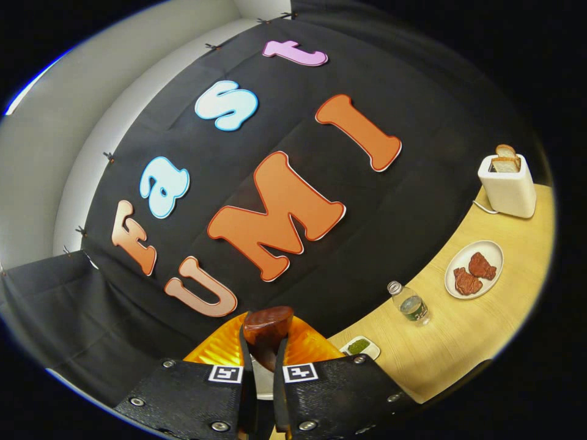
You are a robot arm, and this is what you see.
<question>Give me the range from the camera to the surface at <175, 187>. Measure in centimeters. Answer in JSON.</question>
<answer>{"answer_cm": 59.1}</answer>
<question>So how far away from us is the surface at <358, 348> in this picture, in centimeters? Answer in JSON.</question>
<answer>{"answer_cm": 48.9}</answer>
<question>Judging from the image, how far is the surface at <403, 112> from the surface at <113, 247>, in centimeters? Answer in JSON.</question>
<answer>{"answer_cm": 142.3}</answer>
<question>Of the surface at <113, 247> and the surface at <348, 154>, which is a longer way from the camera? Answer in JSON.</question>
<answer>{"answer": "surface at <113, 247>"}</answer>
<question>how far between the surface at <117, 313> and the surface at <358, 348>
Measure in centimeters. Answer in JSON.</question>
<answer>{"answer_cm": 105.7}</answer>
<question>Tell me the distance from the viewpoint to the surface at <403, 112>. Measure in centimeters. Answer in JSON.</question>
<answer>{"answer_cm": 51.7}</answer>
